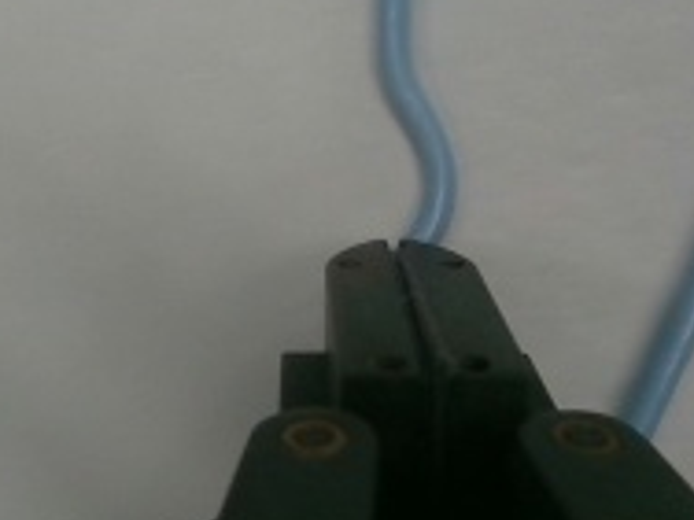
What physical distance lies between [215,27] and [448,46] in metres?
0.04

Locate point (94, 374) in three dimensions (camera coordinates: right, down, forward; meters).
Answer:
(-0.039, 0.018, 0.121)

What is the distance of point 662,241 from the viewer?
0.11 meters

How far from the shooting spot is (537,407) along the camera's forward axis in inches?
2.91

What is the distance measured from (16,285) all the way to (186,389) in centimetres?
3.2

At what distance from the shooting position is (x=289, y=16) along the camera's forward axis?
0.12m

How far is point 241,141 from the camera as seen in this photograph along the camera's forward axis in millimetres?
121

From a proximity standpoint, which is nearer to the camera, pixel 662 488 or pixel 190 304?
pixel 662 488

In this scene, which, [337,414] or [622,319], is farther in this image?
[622,319]

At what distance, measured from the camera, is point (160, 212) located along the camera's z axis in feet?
0.40

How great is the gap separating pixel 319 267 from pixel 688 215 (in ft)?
0.17

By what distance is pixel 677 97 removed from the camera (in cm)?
11.3

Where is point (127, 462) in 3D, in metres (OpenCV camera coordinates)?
(-0.033, 0.031, 0.119)

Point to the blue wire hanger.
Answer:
[422, 127]

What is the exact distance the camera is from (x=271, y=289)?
0.12 meters

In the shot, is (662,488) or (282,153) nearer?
(662,488)

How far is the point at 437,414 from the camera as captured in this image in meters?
0.07

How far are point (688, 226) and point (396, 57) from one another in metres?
0.05
